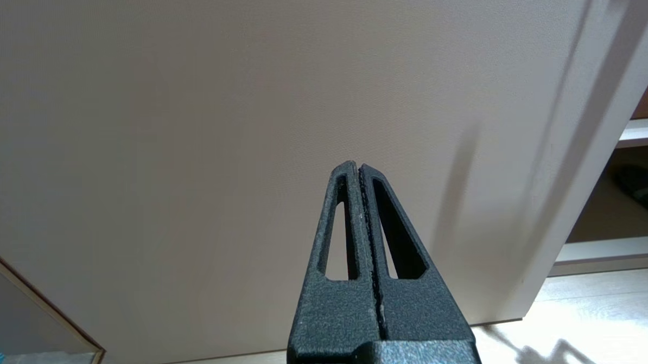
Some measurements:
How far does the camera sit from the point at (266,243)? 22.4 inches
Let me know the depth of the point at (533,316). 31.1 inches
Depth reading at the point at (636,280)? 33.0 inches
The point at (143,58) — depth? 15.1 inches
